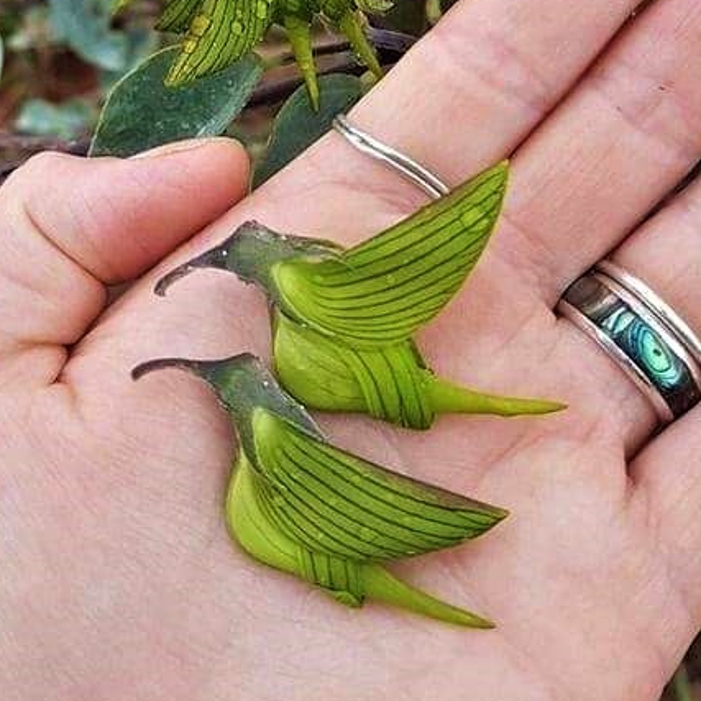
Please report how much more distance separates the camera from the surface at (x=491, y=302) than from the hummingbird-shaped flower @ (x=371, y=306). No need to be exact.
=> 2 inches
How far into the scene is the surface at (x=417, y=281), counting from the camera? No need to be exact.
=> 12 inches
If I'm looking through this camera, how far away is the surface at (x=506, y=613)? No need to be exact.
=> 14 inches
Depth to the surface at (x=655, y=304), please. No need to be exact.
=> 15 inches
